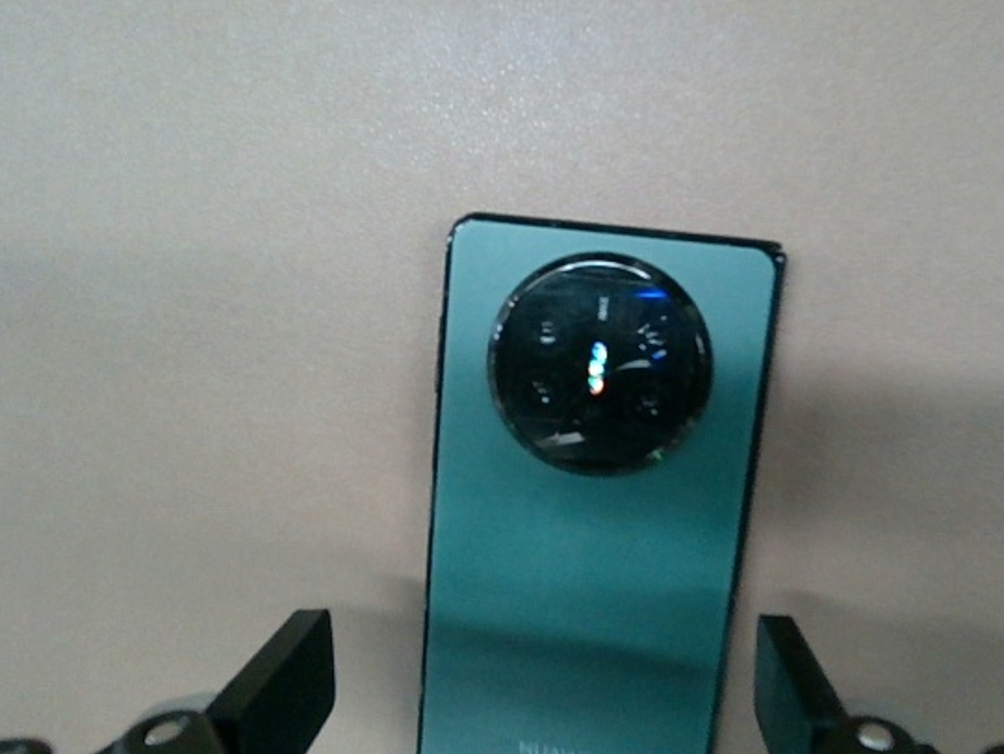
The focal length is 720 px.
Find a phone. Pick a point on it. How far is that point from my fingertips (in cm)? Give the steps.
Where the fingertips would meet: pixel (551, 632), depth ~ 16.4 cm
Phone: pixel (604, 357), depth ~ 14.9 cm
Ahead = object depth - fingertip depth = 14.9 - 16.4 = -1.5 cm
Right of the fingertips ~ 1.2 cm
Down from the fingertips ~ -6.2 cm
Distance = sqrt(ahead**2 + right**2 + down**2) = sqrt((-1.5)**2 + 1.2**2 + (-6.2)**2) = 6.5 cm
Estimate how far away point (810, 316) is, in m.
0.158
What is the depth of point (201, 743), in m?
0.104
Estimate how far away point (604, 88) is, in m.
0.155
